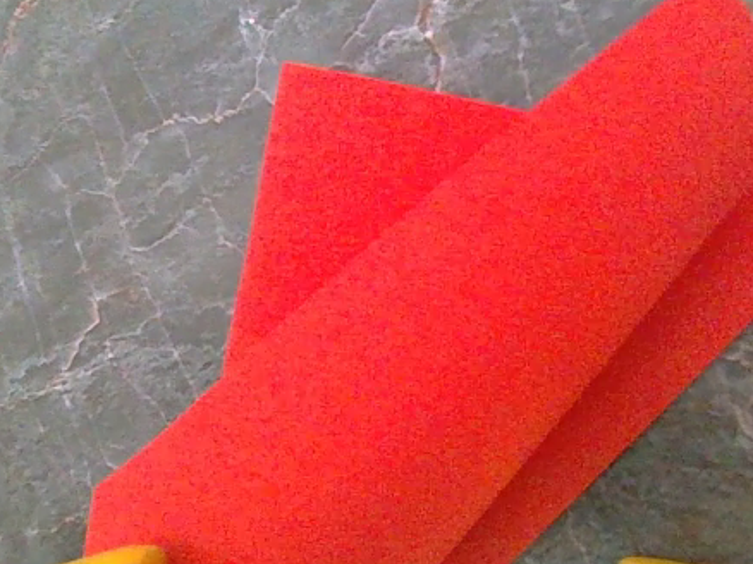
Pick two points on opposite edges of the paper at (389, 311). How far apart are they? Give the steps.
Real size ≈ 6.5 cm
Endpoints: (260, 182), (576, 498)
Size in the image = √((576 - 260)² + (498 - 182)²) = 447 px
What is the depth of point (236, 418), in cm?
9.0
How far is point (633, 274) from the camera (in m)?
0.072
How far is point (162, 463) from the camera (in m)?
0.094
